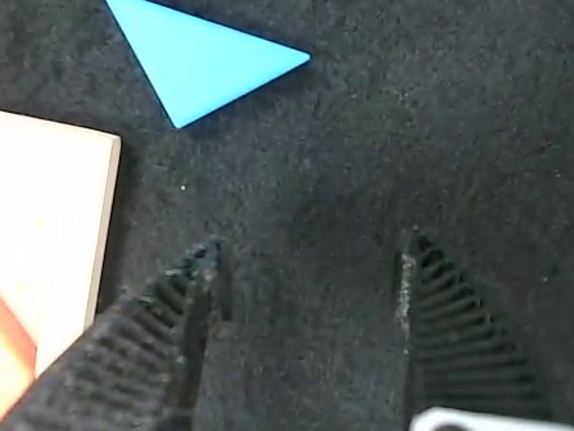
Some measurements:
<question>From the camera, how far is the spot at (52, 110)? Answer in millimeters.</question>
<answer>I'd say 137 mm.</answer>
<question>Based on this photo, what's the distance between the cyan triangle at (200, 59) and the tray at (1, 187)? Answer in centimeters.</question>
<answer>Roughly 6 cm in a straight line.</answer>
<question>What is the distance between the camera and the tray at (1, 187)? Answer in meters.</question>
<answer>Roughly 0.14 m from the viewpoint.</answer>
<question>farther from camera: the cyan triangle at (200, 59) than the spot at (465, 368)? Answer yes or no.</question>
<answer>yes</answer>
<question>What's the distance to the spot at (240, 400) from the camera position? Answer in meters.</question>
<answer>Maybe 0.15 m.</answer>
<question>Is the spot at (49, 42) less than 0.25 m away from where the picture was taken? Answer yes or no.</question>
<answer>yes</answer>
